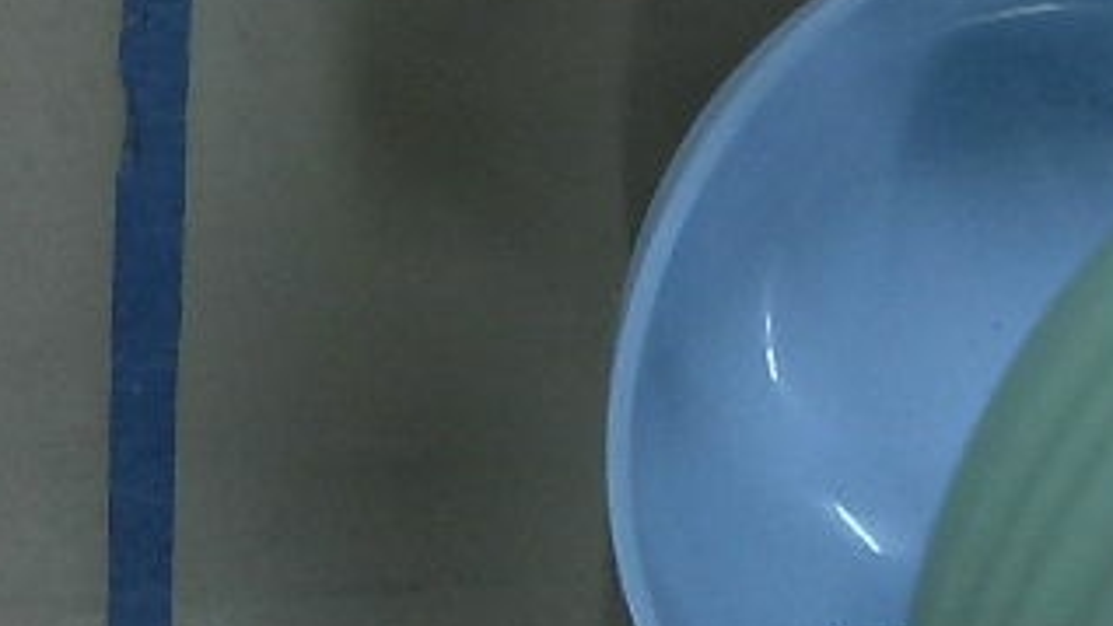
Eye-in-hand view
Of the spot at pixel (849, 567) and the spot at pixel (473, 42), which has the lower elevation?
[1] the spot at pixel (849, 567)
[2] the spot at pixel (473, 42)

2

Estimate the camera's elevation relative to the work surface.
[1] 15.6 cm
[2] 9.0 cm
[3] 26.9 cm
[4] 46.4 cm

3

